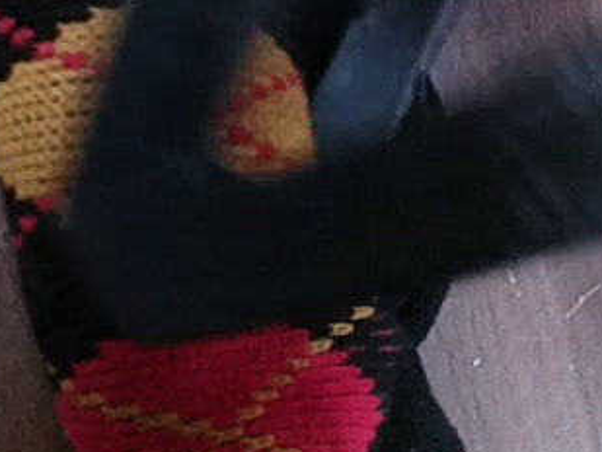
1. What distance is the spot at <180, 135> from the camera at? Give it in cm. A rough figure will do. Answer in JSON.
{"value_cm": 5}
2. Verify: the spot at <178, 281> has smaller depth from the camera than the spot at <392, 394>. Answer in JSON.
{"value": true}
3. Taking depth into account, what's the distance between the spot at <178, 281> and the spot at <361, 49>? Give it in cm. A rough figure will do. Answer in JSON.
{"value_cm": 5}
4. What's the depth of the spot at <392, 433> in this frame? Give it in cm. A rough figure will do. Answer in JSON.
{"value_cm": 8}
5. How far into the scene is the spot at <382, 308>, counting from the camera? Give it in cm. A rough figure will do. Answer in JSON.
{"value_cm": 8}
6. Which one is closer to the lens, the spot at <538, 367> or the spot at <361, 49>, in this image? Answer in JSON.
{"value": "spot at <361, 49>"}
